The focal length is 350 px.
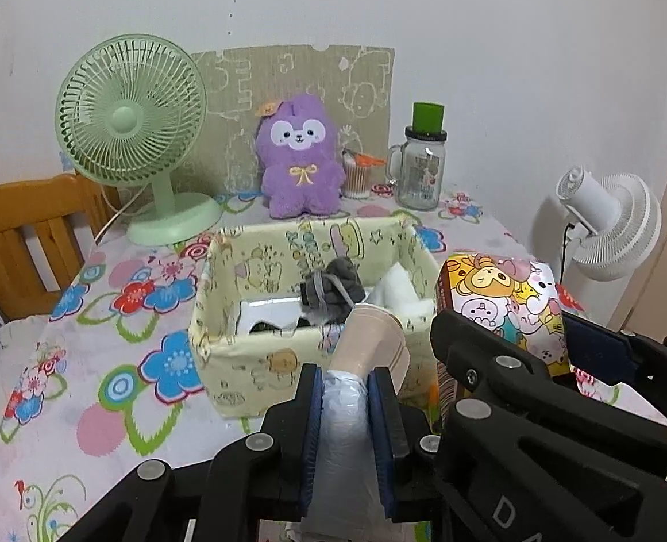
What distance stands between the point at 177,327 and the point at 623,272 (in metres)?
0.869

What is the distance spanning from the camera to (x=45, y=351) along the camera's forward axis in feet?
1.026

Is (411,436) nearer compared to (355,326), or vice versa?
(411,436)

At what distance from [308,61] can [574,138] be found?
2.285 feet

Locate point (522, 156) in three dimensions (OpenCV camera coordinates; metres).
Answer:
(0.454, -0.280, 0.736)

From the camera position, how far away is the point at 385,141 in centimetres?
67.4

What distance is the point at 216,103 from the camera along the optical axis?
1.888 feet

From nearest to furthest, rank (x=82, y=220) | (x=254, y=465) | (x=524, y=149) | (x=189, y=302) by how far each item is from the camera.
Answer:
(x=254, y=465), (x=189, y=302), (x=82, y=220), (x=524, y=149)

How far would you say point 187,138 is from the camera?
42.8 centimetres

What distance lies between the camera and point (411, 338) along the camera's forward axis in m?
0.238

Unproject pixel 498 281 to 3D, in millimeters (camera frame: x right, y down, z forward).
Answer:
(64, 4, 128)

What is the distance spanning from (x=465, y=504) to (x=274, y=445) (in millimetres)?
42

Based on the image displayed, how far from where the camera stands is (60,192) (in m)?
0.550

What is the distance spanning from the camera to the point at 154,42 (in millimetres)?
329

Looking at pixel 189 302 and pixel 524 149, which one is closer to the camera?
pixel 189 302

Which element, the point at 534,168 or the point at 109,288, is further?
the point at 534,168

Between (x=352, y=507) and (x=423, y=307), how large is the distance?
20.7 centimetres

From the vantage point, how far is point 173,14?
0.458 m

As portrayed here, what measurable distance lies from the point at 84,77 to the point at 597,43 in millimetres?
1084

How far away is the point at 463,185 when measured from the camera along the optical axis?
2.479 feet

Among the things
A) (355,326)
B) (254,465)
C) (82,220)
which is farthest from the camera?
(82,220)

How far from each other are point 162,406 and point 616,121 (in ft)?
3.937

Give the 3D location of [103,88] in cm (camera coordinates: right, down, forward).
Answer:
(-29.0, -23.2, 33.1)
